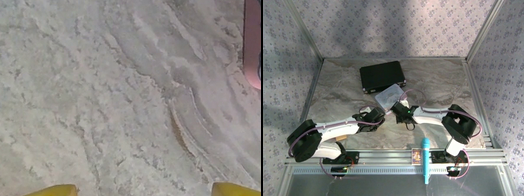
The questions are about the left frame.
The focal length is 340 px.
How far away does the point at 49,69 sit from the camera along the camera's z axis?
10.4 centimetres

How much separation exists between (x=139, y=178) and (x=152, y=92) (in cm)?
3.3

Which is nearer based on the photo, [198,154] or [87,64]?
[87,64]

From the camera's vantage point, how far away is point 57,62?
104mm

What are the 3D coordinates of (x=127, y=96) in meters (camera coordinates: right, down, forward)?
(-0.001, -0.001, 0.117)

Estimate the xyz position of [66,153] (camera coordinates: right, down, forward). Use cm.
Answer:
(-2.1, 1.8, 11.3)

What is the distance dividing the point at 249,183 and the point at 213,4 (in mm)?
83

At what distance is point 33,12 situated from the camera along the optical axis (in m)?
0.10

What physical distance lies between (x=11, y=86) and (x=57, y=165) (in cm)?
3.0

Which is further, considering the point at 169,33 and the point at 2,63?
the point at 169,33

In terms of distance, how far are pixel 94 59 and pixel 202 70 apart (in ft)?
0.14

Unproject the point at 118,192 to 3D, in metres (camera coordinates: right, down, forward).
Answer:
(-0.004, 0.034, 0.125)

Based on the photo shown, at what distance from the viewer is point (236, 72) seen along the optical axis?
0.14m

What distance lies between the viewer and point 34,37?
0.325ft

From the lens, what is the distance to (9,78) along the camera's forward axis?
0.10 meters

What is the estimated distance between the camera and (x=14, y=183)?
0.354ft

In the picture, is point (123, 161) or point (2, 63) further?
point (123, 161)

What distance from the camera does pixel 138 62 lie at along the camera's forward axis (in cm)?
11.6

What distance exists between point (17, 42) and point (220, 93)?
0.260 feet

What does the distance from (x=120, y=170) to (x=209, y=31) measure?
6.0 centimetres

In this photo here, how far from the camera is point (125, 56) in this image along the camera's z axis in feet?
0.37
